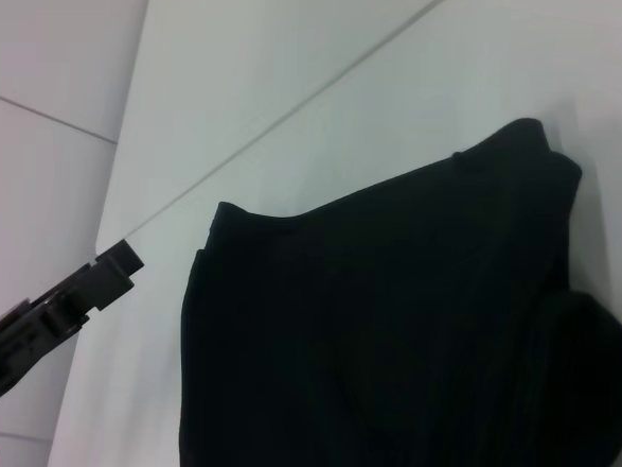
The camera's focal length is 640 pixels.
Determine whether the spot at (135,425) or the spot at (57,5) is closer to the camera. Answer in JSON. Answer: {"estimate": "spot at (135,425)"}
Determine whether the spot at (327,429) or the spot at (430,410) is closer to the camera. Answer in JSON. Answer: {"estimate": "spot at (430,410)"}
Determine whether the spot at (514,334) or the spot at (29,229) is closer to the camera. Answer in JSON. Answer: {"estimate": "spot at (514,334)"}
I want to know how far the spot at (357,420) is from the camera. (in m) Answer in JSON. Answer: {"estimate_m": 0.296}
